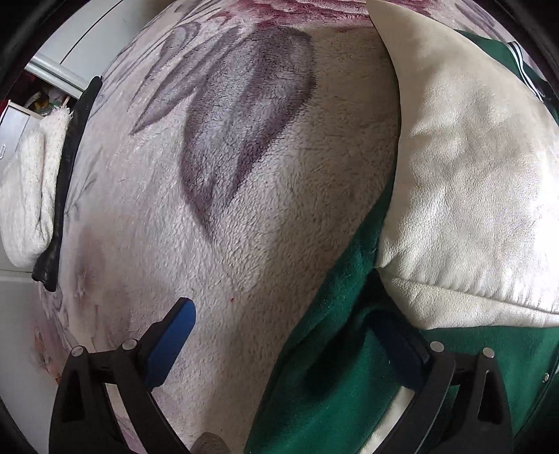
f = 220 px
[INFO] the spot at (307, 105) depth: 0.126 m
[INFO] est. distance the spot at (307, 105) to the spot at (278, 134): 0.031 m
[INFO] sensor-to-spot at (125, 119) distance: 0.189 m
